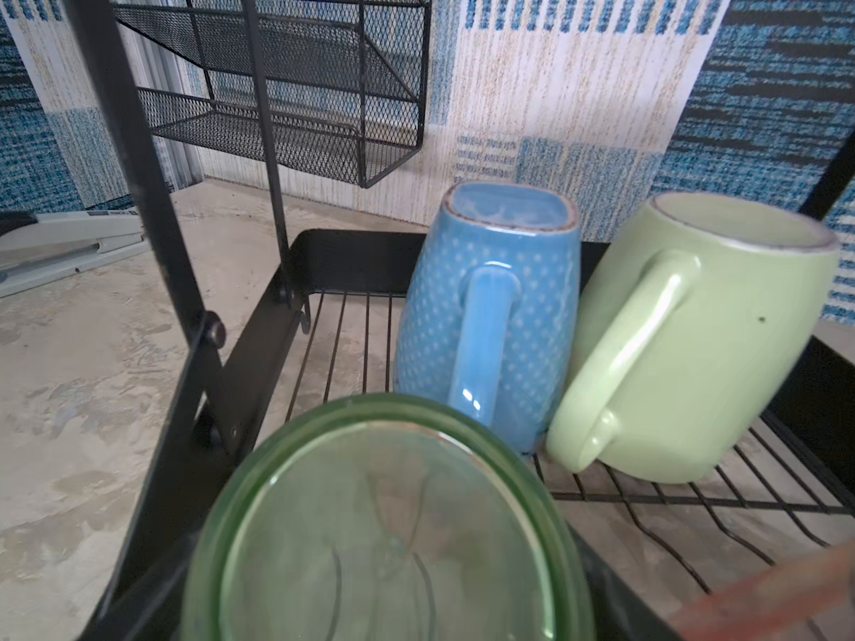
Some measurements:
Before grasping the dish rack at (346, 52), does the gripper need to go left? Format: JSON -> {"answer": true}
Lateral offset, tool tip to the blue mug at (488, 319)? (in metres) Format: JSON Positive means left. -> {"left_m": -0.035}
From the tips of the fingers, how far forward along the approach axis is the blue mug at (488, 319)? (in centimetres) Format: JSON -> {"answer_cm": 4.4}
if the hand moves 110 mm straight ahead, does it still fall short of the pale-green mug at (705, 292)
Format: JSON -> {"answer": false}
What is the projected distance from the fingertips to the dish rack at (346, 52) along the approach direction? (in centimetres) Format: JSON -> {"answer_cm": 40.4}
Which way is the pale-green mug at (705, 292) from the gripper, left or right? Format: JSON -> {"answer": "right"}
